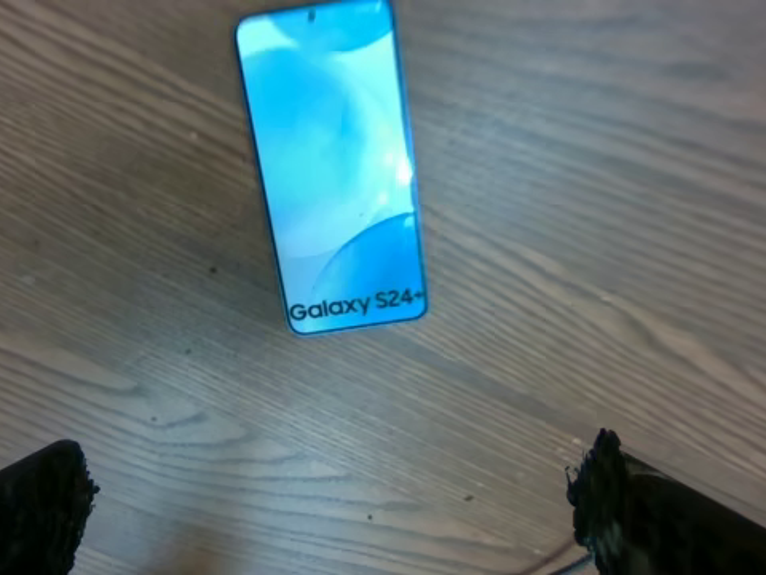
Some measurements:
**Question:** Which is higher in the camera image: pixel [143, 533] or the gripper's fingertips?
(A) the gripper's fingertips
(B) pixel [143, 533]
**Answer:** A

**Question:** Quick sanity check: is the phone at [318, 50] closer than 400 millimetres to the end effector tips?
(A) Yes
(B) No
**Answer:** A

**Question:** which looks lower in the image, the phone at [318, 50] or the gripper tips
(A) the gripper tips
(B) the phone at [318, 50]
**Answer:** A

